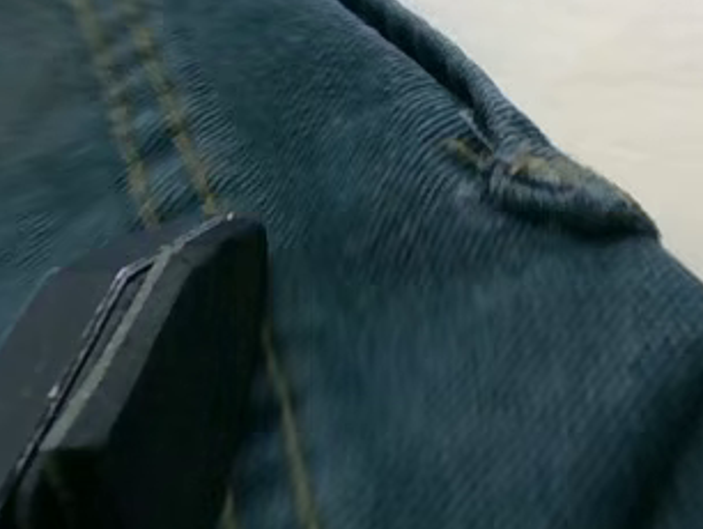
[request] the depth at the spot at 207,307?
[reply] The depth is 3.1 inches.
[request] Distance from camera to the spot at 308,357: does it exceed 7 inches?
[reply] Nope
[request] What distance separates the spot at 180,525 from the camera?
[reply] Approximately 2.8 inches.
[request] Camera-to-spot at 99,8 range?
[reply] Its depth is about 5.2 inches.
[request] How far does the camera sit from the spot at 653,449?
[reply] Estimated at 3.0 inches.
[request] Which of these is closer to the viewer: the spot at 212,348 or the spot at 226,196?
[reply] That would be the spot at 212,348.
